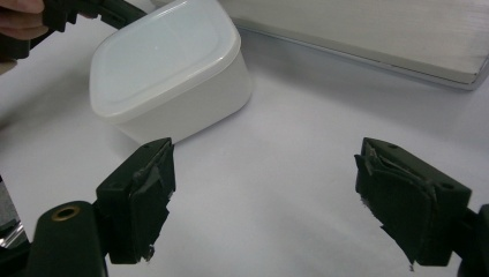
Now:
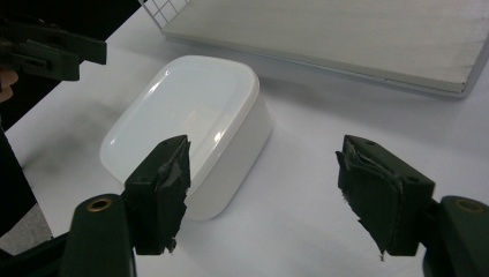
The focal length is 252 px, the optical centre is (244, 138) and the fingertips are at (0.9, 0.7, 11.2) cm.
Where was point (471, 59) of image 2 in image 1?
[484, 50]
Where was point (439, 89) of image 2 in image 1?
[449, 79]
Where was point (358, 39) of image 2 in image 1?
[364, 22]
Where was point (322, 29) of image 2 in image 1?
[325, 8]
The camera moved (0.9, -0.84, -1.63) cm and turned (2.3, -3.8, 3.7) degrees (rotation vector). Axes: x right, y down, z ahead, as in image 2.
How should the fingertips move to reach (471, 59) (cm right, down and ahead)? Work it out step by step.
Match in image 1: (484, 50)
Lens distortion: small
With the camera's turn undone = (484, 50) rotated by (-2.3, 3.8, -3.7) degrees = (508, 39)
Disparity in x = 508 - 471 = 37 px
Pixels from centre = 508 - 244 = 264 px
Depth = (focal length * move right - pixels from centre * move ahead) / disparity = (252 * 0.9 - 264 * (-1.63)) / 37 = (226.8 - (-430.32)) / 37 = 657.12 / 37 = 17.8 cm
Right of the camera: about 16.2 cm
Down from the camera: about -5.6 cm
From the fingertips = (right, down, depth) - fingertips = (16.2, -5.6, 17.8) - (0.9, 0.7, 11.2) = (15.3, -6.3, 6.6) cm
Between the fingers? no
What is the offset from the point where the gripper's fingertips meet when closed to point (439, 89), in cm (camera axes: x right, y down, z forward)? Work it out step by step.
Match in image 1: (449, 79)
Lens distortion: small
With the camera's turn undone = (449, 79) rotated by (-2.3, 3.8, -3.7) degrees = (472, 72)
Disparity in x = 472 - 439 = 33 px
Pixels from centre = 472 - 244 = 228 px
Depth = (focal length * move right - pixels from centre * move ahead) / disparity = (252 * 0.9 - 228 * (-1.63)) / 33 = (226.8 - (-371.64)) / 33 = 598.44 / 33 = 18.1 cm
Right of the camera: about 14.2 cm
Down from the camera: about -3.6 cm
From the fingertips = (right, down, depth) - fingertips = (14.2, -3.6, 18.1) - (0.9, 0.7, 11.2) = (13.3, -4.3, 6.9) cm
Between the fingers? no
